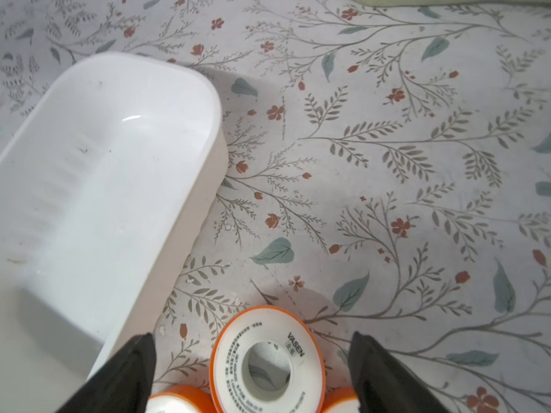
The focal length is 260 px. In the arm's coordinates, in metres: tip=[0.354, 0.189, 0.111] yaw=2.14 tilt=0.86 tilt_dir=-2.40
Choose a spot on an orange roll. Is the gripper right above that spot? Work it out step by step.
Orange roll: at (266, 372)
Spot straight below the gripper: (276, 335)
Error right in the picture ~ -0.010 m
Error up in the picture ~ -0.023 m
Picture right, in the arm's axes = (cos(yaw), sin(yaw)) = (cos(2.14), sin(2.14)) = (-0.539, 0.842)
Picture up, in the arm's axes = (-sin(yaw), cos(yaw)) = (-0.842, -0.539)
Move = error right * picture right + error up * picture up = -0.010 * (-0.539, 0.842) + (-0.023) * (-0.842, -0.539) = (0.025, 0.004) m
New position = tip + move = (0.354, 0.189) + (0.025, 0.004) = (0.379, 0.193) m
Length of the move = sqrt(0.025**2 + 0.004**2) = 0.025 m
Lined up (within 0.02 m)? 0.025 >= 0.02, so no
